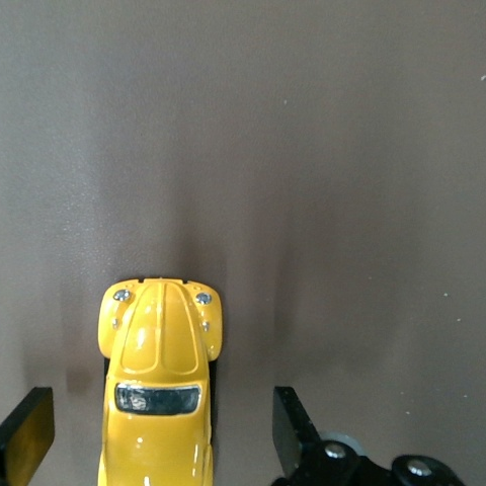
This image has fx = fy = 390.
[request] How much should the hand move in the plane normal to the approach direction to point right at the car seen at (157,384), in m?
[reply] left: 0.000 and up: 0.018
